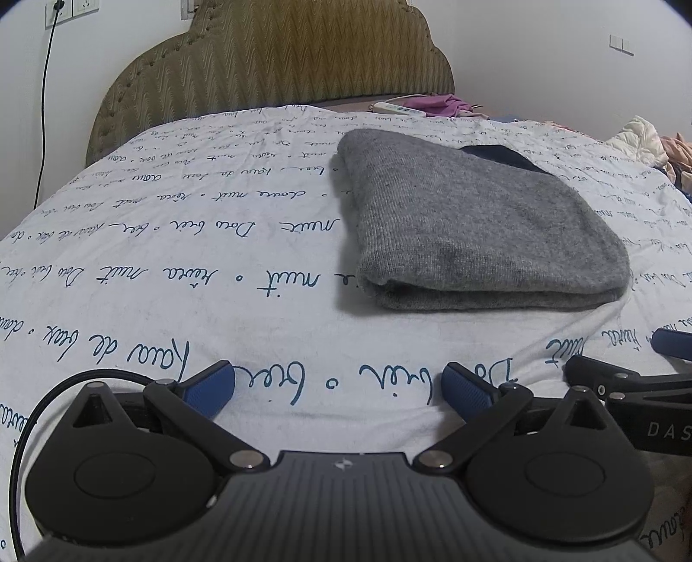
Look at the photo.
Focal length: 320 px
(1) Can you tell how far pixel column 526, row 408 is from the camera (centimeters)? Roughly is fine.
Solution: around 8 centimeters
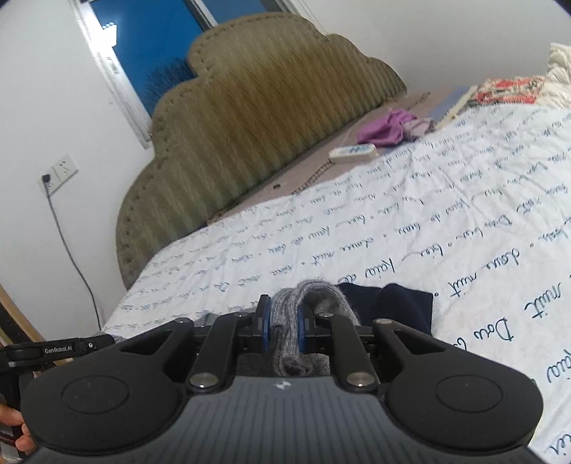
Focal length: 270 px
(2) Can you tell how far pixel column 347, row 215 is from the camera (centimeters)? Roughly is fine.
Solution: around 45 centimeters
